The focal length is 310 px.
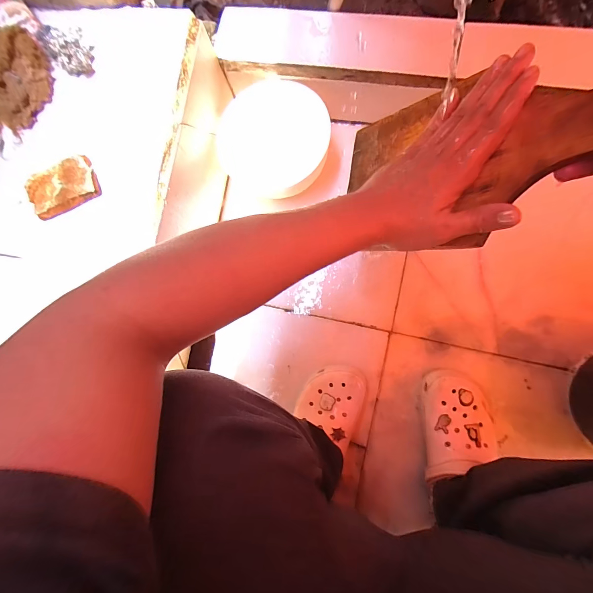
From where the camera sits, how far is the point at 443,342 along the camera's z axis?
1.819 feet

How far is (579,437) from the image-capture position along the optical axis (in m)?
0.494

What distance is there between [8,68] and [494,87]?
0.610 meters

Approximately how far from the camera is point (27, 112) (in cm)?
43.9

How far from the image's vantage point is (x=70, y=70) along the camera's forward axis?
1.444ft

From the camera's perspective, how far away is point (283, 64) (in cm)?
50.6

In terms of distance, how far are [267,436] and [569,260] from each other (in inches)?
23.76

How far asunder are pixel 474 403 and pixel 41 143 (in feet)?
2.570

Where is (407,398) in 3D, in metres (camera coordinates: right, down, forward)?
(0.198, 0.183, 0.555)

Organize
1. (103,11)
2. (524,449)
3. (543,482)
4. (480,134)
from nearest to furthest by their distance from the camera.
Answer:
(480,134)
(543,482)
(103,11)
(524,449)

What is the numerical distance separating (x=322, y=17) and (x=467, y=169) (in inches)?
17.03

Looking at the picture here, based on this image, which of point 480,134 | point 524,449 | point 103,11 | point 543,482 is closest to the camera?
point 480,134

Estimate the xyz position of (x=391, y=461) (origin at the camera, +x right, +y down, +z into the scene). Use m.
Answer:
(0.169, 0.294, 0.553)

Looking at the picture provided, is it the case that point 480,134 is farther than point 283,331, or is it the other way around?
point 283,331

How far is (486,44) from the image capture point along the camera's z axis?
462mm

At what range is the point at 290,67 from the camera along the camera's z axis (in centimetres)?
50.7

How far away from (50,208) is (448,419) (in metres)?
0.664

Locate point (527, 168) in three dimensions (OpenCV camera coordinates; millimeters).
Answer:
(181, -100, 243)

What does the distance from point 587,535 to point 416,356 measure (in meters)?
0.334

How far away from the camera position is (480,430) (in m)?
0.486

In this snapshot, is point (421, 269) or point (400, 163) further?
point (421, 269)

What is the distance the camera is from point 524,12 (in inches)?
22.85

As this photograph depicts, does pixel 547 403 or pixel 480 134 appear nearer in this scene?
pixel 480 134
